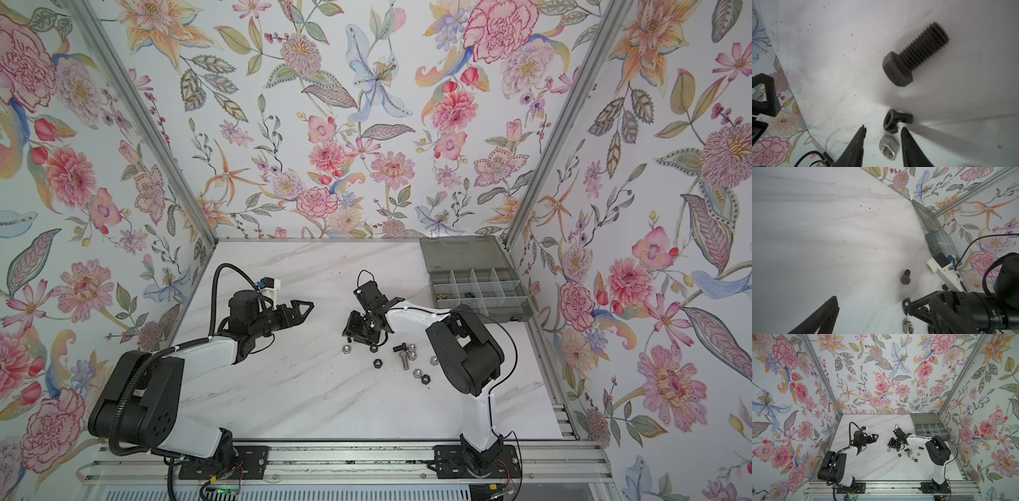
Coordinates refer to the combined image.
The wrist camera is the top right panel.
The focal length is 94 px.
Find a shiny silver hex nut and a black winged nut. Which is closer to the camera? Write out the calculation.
Shiny silver hex nut: pixel (889, 149), depth: about 11.0 cm
Black winged nut: pixel (902, 120), depth: about 8.9 cm
Compare the depths: 8.9 < 11.0
Closer to the camera: black winged nut
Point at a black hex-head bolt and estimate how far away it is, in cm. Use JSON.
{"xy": [913, 58], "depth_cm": 5.8}
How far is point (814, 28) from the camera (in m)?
0.147
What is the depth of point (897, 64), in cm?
6.2
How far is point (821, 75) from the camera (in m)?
0.187
